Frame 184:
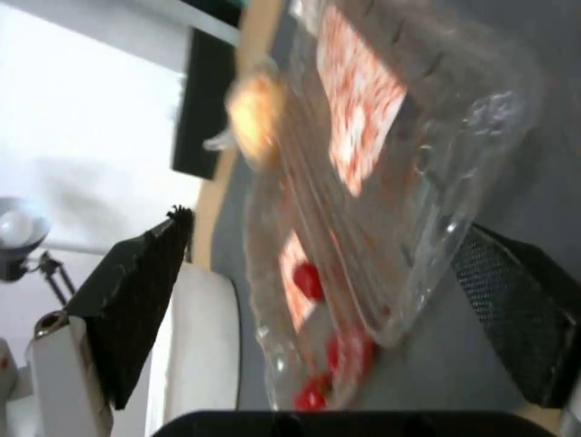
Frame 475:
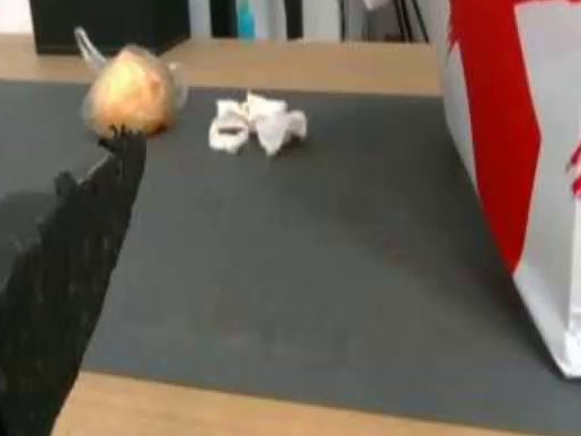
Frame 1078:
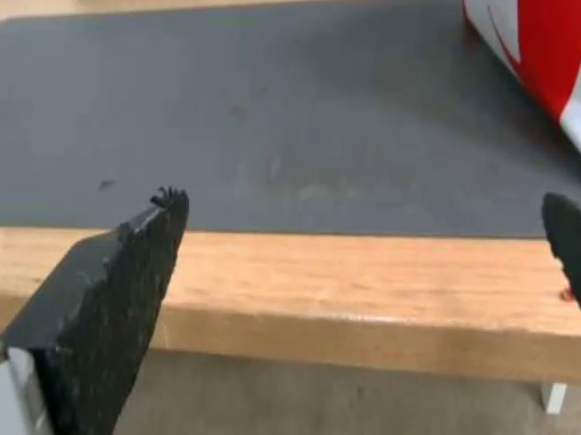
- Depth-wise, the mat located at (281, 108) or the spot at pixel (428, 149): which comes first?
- Going with the spot at pixel (428, 149).
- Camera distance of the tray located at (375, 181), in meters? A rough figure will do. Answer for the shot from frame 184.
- I'd say 0.19 m.
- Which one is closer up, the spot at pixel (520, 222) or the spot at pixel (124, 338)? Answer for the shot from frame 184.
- The spot at pixel (124, 338), by the look of it.
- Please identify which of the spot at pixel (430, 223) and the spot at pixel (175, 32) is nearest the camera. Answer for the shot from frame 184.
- Looks like the spot at pixel (430, 223).
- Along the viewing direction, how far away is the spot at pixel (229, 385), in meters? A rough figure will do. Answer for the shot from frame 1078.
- Approximately 1.15 m.
